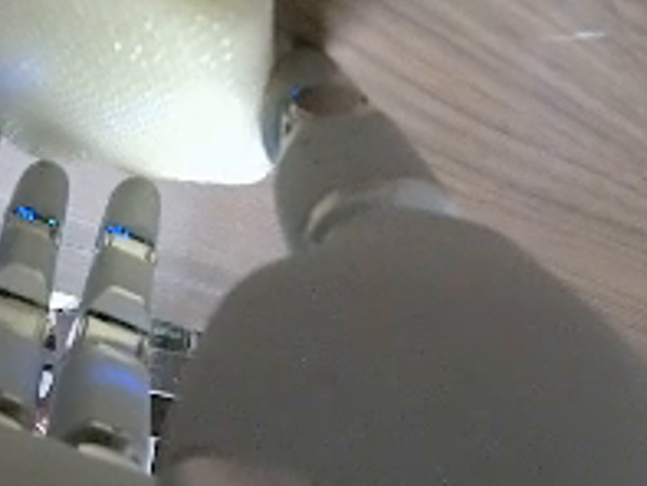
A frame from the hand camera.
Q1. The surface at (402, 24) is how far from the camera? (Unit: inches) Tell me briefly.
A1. Relative to the camera, the surface at (402, 24) sits at a depth of 5.5 inches.

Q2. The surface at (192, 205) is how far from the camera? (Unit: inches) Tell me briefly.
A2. Relative to the camera, the surface at (192, 205) sits at a depth of 11.2 inches.

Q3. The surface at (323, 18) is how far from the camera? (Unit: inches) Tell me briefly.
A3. Relative to the camera, the surface at (323, 18) sits at a depth of 5.4 inches.

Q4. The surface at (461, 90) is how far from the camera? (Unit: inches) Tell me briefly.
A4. Relative to the camera, the surface at (461, 90) sits at a depth of 6.4 inches.

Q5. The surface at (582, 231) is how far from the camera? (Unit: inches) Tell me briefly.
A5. Relative to the camera, the surface at (582, 231) sits at a depth of 9.8 inches.

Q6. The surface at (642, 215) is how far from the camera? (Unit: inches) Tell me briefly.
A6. Relative to the camera, the surface at (642, 215) sits at a depth of 8.9 inches.

